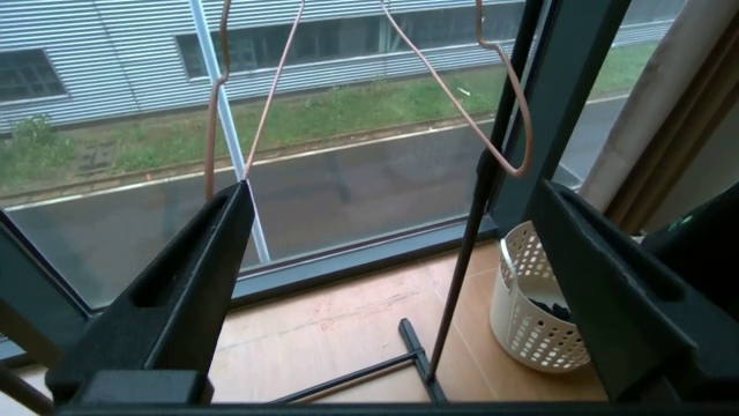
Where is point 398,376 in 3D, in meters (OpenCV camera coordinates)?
(0.039, 0.196, 0.440)

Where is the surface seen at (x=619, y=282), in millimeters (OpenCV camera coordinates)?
(74, 21, 108)

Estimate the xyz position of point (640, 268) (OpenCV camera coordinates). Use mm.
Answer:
(83, 18, 112)

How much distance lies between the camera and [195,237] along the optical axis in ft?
0.42

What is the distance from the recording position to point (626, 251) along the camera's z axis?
0.381 feet

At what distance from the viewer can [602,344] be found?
0.12 meters

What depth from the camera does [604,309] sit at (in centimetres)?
11.6

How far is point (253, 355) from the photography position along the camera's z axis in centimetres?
41.5

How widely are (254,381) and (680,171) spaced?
62.4cm

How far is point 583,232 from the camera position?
126mm

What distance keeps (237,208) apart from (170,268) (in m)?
0.04

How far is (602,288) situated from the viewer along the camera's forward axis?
116 mm

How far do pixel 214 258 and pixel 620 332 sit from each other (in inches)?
5.12

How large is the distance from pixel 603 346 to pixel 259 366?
1.203ft

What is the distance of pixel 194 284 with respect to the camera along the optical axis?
112mm

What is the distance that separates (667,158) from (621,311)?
544 mm

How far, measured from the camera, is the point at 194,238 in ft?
0.42
